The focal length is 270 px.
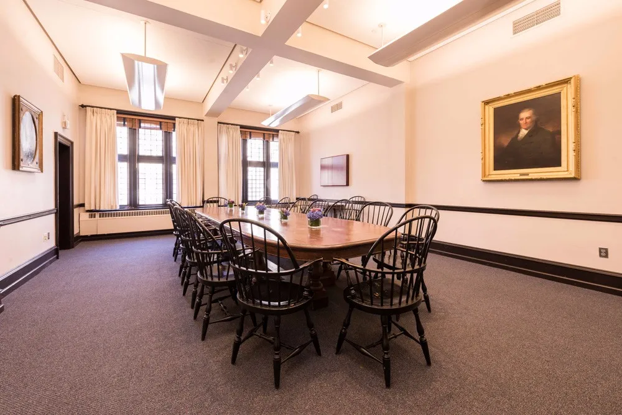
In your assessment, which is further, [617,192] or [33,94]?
[33,94]

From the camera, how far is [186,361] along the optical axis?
1.70 meters

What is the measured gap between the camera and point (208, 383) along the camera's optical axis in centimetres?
151

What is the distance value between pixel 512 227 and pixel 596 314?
4.51ft

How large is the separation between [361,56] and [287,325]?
3757 millimetres

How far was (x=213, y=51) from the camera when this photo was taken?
13.5 feet

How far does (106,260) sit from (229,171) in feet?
10.9

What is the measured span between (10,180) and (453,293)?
15.6 ft

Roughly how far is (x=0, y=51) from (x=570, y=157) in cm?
587

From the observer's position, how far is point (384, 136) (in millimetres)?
5059

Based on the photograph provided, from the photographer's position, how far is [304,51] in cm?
352

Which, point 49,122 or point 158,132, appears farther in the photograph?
point 158,132

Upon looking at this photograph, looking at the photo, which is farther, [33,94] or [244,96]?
[244,96]

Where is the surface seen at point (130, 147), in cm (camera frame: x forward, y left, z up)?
(598, 399, 132)

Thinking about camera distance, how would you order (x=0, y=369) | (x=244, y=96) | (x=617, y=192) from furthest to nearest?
(x=244, y=96) → (x=617, y=192) → (x=0, y=369)

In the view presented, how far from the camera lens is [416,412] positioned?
1312 millimetres

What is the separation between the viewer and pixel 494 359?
5.58ft

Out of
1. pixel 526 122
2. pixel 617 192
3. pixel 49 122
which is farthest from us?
pixel 49 122

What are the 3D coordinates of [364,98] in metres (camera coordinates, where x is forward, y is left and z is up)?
(5.51, -1.09, 2.22)

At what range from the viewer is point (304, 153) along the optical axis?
772 cm

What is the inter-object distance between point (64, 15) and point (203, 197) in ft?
12.9

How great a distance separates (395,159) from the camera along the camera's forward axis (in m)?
4.81

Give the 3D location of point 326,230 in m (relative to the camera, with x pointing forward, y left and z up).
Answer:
(2.36, -0.13, -0.20)
